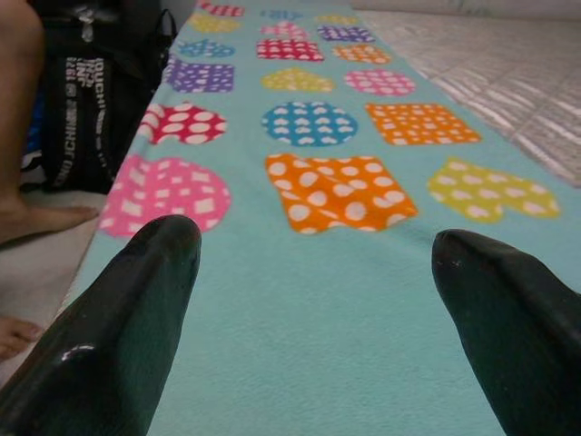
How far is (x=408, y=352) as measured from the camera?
0.763 feet

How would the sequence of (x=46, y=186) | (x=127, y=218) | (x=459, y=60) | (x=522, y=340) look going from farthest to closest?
(x=46, y=186) → (x=459, y=60) → (x=127, y=218) → (x=522, y=340)

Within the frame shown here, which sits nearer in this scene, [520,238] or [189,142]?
[520,238]

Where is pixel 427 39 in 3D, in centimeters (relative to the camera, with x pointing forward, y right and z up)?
(97.5, 36.6, 47.3)

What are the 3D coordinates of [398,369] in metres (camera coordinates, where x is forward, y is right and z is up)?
(0.223, 0.066, -0.095)

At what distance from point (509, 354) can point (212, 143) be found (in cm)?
41.6

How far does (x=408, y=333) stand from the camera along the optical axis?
0.799ft

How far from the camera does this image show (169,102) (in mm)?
535

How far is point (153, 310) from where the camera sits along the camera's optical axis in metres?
0.069

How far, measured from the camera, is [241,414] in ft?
0.650

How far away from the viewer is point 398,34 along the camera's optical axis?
0.991m

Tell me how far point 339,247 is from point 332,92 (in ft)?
1.260

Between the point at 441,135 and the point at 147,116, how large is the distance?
39.6cm

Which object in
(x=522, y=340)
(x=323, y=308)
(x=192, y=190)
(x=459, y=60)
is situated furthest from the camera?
(x=459, y=60)

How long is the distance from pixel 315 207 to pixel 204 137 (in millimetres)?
191

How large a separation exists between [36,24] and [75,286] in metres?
0.692

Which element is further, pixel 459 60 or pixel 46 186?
pixel 46 186

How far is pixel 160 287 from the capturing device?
0.071 m

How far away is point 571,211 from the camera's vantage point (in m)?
0.371

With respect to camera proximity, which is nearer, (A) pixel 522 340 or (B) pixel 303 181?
(A) pixel 522 340

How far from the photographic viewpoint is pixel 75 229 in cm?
91.7

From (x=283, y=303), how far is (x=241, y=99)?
0.392 metres

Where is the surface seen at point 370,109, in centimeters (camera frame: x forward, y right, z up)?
(56.5, 12.4, 16.5)
